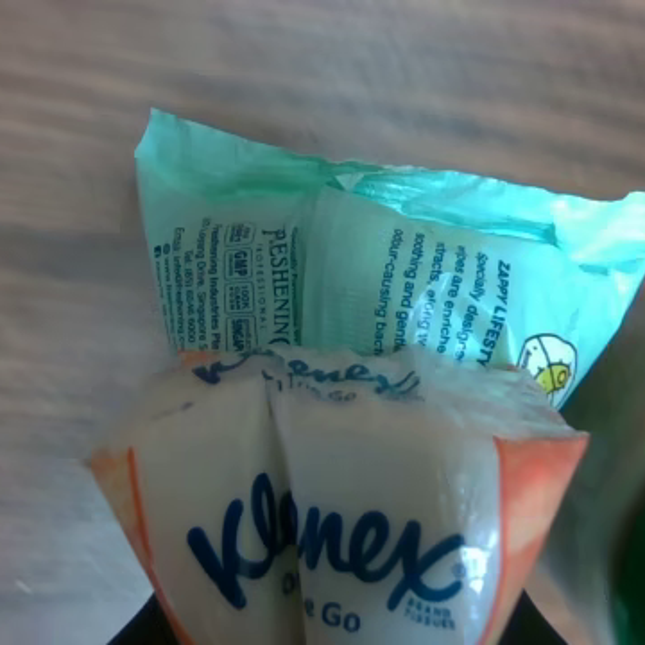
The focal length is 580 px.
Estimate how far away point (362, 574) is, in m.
0.058
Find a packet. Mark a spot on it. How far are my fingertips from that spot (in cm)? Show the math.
Where the fingertips would meet: at (315, 530), depth ≈ 9.5 cm
Packet: at (323, 253), depth ≈ 9.1 cm
Forward = object depth - fingertip depth = 9.1 - 9.5 = -0.4 cm
Right of the fingertips ≈ 0.1 cm
Down from the fingertips ≈ -4.5 cm
Straight-line distance = √(forward² + right² + down²) = √((-0.4)² + 0.1² + (-4.5)²) = 4.5 cm
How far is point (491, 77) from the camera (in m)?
0.129
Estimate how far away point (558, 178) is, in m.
0.135
